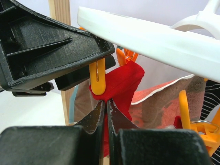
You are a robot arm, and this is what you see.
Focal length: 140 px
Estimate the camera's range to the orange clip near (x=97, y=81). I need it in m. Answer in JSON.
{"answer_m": 0.130}
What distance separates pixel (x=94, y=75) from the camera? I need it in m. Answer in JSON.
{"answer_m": 0.129}
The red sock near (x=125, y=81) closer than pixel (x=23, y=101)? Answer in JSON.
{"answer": true}
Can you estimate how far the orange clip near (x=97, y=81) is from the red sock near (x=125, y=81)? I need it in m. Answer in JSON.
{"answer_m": 0.033}
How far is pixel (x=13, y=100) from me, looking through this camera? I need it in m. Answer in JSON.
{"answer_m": 0.711}
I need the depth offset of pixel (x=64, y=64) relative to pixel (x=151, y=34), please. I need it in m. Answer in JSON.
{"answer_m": 0.029}
